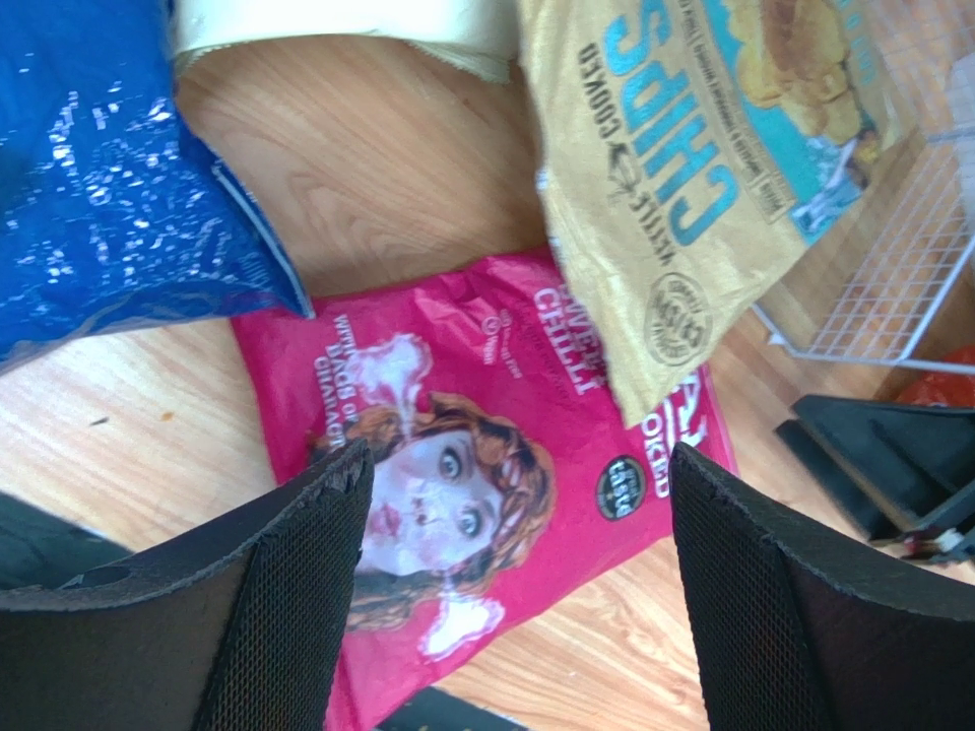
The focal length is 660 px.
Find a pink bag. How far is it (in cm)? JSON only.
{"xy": [444, 369], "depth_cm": 28.8}
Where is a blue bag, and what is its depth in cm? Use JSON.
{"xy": [119, 242], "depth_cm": 20.0}
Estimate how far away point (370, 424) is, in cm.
26.5
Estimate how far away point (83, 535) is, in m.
0.27
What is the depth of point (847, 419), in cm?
32.5
